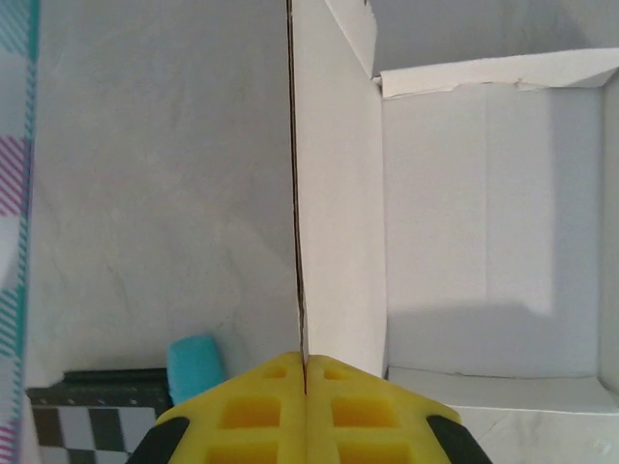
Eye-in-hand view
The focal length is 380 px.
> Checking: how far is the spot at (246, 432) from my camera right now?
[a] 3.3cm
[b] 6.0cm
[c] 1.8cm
[b]
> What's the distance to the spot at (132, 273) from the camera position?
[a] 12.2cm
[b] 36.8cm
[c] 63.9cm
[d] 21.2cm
[b]
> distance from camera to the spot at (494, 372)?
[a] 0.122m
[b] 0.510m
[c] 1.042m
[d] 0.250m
[d]
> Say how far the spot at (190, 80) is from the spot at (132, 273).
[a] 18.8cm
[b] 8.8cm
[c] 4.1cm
[a]
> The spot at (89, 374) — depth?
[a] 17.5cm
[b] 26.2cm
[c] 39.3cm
[c]
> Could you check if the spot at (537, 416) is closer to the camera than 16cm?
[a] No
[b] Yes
[a]
